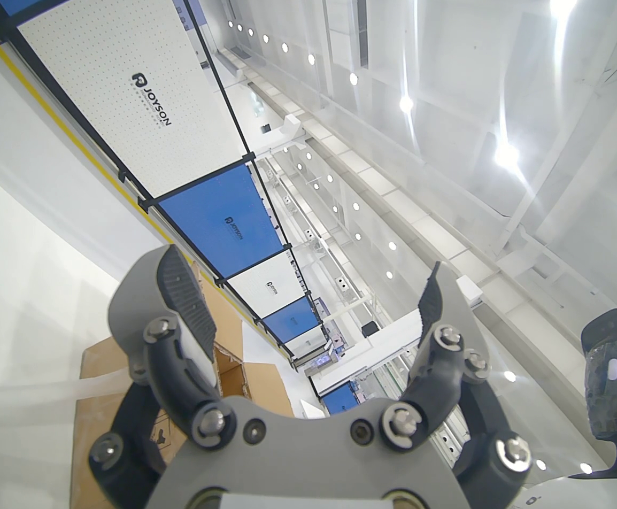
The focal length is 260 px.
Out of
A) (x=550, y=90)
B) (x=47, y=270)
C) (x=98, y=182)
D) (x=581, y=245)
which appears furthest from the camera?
(x=581, y=245)

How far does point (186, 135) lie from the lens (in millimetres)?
2129

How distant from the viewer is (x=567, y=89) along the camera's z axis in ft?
8.069

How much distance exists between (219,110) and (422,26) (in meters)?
3.484

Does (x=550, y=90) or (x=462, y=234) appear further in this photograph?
(x=462, y=234)

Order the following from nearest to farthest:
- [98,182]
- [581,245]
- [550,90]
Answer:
[98,182] → [550,90] → [581,245]

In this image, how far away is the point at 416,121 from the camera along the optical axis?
4.668m

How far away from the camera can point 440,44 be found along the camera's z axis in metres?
3.427

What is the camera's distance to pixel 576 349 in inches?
146.37

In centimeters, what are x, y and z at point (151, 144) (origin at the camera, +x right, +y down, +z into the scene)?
(-130.7, -91.4, 206.4)

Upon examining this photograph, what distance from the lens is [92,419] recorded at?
341mm

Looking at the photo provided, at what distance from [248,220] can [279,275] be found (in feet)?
3.377

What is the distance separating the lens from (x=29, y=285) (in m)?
0.372

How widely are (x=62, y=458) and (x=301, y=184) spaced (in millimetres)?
8052

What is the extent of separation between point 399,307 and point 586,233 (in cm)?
383.0

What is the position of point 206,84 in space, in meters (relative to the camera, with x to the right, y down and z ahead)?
(-0.816, -1.350, 1.965)

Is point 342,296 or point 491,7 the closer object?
point 491,7

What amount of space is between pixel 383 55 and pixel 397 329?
206.56 inches

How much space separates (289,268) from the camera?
3.588 meters

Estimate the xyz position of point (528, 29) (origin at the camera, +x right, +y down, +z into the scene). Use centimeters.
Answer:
(239.7, -245.4, 244.3)

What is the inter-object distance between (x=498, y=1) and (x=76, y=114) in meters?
4.316

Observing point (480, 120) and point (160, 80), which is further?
point (480, 120)

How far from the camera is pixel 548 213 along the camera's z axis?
3.356 m
